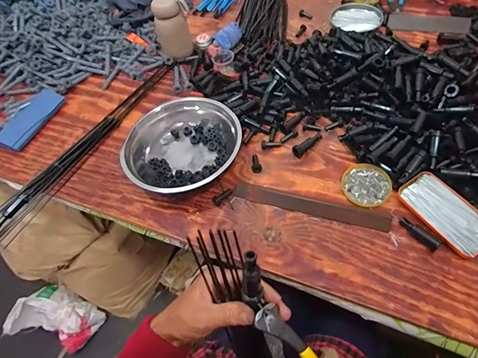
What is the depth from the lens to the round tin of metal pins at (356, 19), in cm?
92.0
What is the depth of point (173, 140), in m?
0.615
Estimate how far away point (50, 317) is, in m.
1.089
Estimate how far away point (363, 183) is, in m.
0.601
